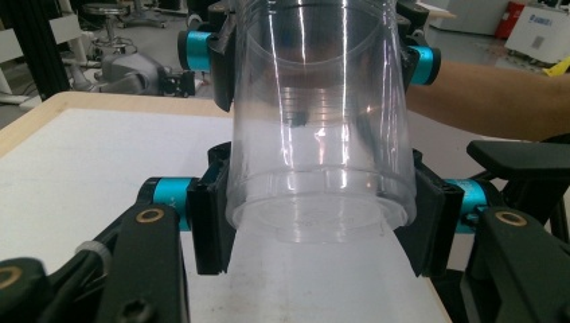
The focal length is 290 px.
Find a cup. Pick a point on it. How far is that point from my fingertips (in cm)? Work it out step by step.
Where the fingertips would meet: pixel (310, 180), depth ≈ 11.4 cm
Cup: pixel (316, 135), depth ≈ 8.0 cm
Ahead = object depth - fingertip depth = 8.0 - 11.4 = -3.4 cm
Right of the fingertips ≈ -0.1 cm
Down from the fingertips ≈ -1.5 cm
Total distance = √(ahead² + right² + down²) = √((-3.4)² + (-0.1)² + (-1.5)²) = 3.7 cm
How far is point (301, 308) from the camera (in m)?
0.254
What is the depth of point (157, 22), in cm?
358.3
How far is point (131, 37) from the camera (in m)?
3.154
